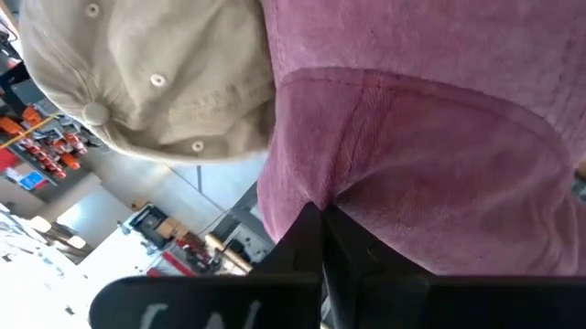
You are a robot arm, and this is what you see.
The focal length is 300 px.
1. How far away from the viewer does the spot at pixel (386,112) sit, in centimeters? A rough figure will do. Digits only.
10
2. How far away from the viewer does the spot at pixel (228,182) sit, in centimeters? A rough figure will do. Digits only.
343
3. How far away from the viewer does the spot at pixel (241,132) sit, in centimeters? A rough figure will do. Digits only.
21
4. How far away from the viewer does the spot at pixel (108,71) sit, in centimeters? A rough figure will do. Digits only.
19
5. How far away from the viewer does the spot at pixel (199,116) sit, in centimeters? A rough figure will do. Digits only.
20
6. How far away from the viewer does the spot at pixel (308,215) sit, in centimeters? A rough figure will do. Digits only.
9
